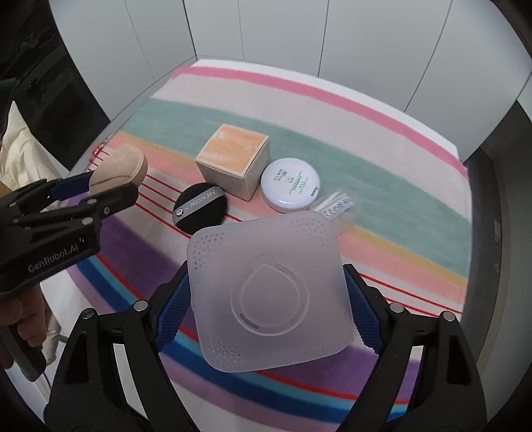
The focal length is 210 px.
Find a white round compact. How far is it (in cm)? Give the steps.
Location: (290, 188)
Edge pixels: (261, 190), (319, 179)
Size in pixels = sqrt((319 - 261)**2 + (190 - 179)**2) = 59 px
True size ~ 5.7 cm
Distance = focal length * true size / size in pixels = 210 * 5.7 / 59 = 20.3 cm
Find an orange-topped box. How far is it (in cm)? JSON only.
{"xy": [234, 158], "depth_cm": 16.8}
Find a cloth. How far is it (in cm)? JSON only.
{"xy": [382, 173], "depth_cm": 21.3}
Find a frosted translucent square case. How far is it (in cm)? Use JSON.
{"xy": [269, 296], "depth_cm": 9.4}
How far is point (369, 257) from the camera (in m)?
0.175
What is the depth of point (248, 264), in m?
0.099
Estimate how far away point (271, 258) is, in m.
0.100
